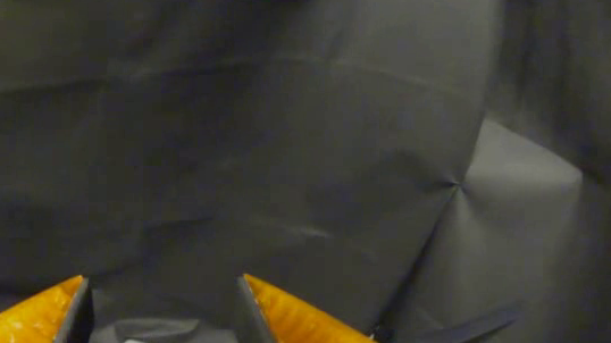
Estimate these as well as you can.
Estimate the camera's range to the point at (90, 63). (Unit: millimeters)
around 370 millimeters
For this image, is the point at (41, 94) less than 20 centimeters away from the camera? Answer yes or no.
no
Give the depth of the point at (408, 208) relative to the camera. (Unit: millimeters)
around 582 millimeters
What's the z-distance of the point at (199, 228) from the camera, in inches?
around 24.1 inches
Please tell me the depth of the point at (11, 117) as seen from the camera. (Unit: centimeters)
around 35.9 centimeters
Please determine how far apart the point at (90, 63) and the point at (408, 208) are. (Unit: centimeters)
around 52.6 centimeters
